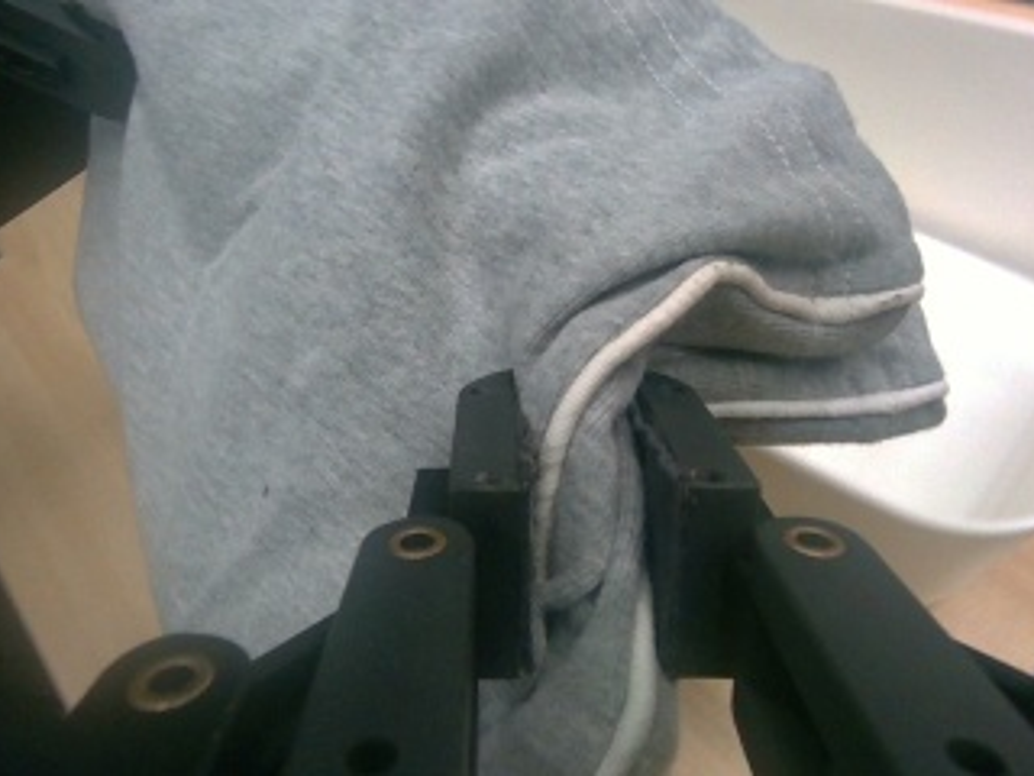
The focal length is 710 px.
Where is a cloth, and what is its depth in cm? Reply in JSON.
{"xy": [431, 192], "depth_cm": 11.1}
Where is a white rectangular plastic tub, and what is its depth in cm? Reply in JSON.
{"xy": [1025, 121], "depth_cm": 27.1}
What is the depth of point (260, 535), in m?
0.10
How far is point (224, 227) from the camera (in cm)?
14.5
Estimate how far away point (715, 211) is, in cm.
9.2
